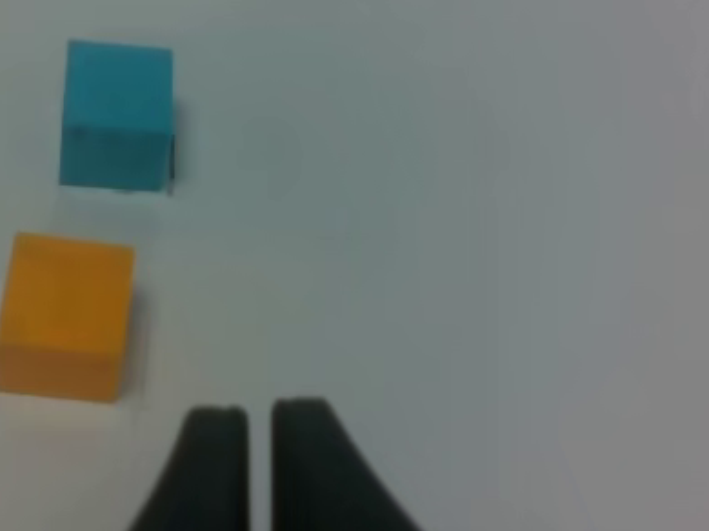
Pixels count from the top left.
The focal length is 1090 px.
[request] Find the cyan-blue cube. Give the pixel, then the depth in mm.
[reply] (117, 111), 396 millimeters
